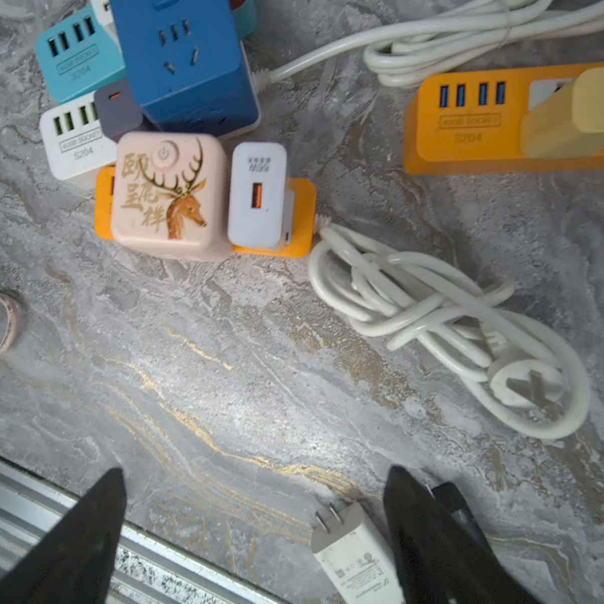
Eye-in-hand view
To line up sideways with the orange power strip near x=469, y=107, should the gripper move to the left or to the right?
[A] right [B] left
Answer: A
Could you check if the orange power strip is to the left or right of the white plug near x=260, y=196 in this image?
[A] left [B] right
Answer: B
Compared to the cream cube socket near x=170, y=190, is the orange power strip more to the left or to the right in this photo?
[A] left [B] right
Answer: B
